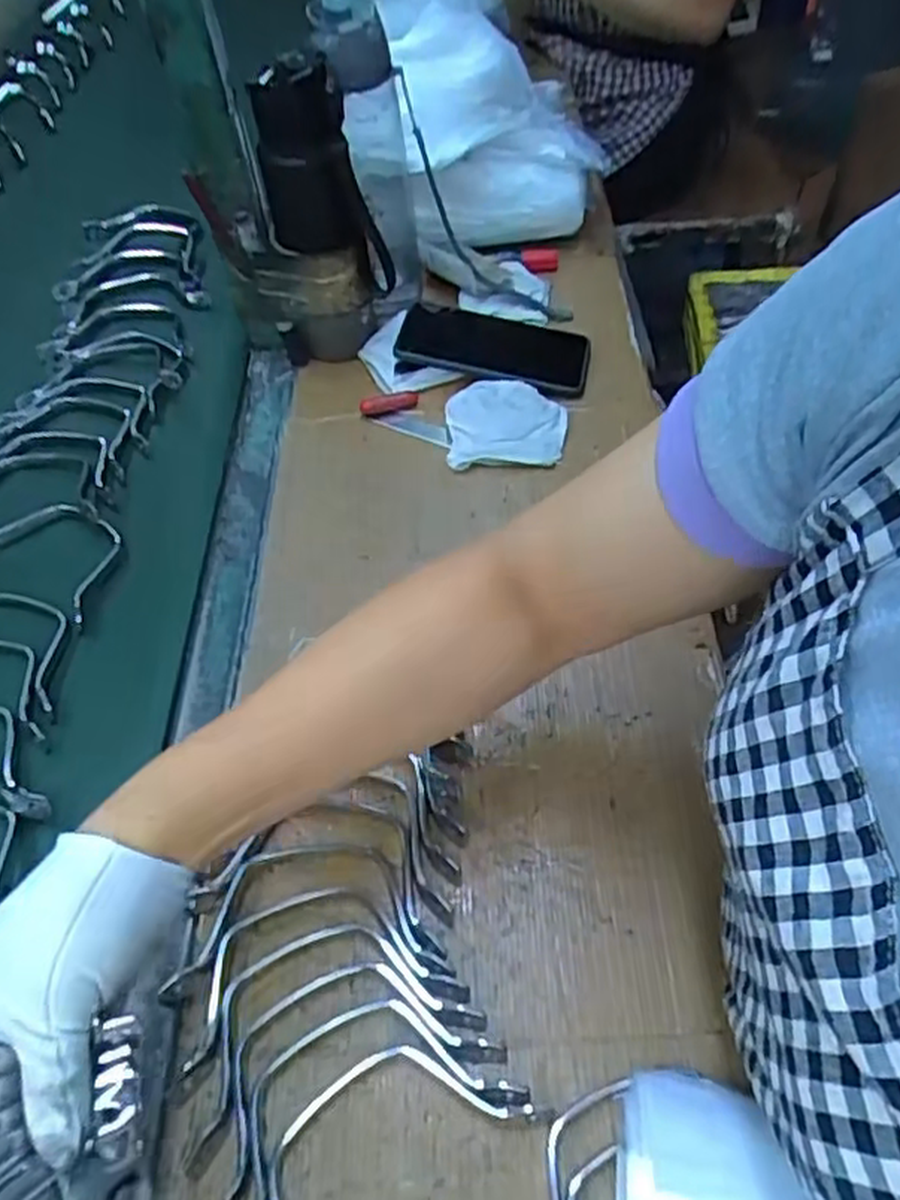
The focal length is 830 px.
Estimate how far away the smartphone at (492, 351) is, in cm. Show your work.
Edges: (399, 330), (588, 369)
True span across the line of sight ≈ 17.0 cm
Span in pixels = √((588 - 399)² + (369 - 330)²) = 193 px
Distance from the camera = focal length · true span / span in pixels = 830 · 17.0 / 193 = 73.1 cm
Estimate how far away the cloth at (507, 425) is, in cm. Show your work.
Edges: (445, 424), (569, 424)
True span across the line of sight ≈ 10.1 cm
Span in pixels = 569 - 445 = 124 px
Distance from the camera = focal length · true span / span in pixels = 830 · 10.1 / 124 = 67.6 cm
